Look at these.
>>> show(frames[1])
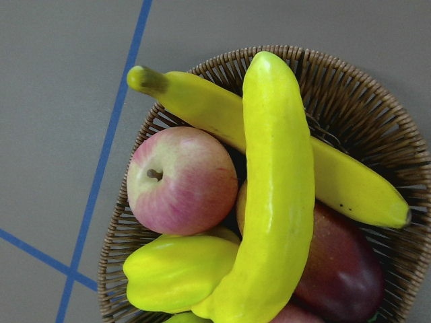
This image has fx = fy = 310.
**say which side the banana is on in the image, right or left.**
Right

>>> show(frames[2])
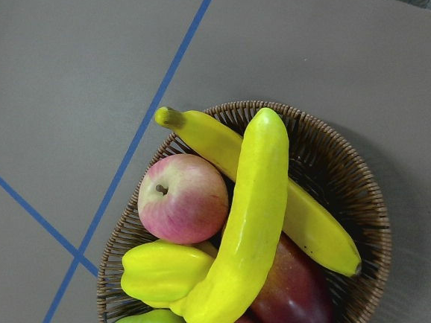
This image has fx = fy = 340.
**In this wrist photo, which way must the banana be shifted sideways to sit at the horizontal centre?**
Left

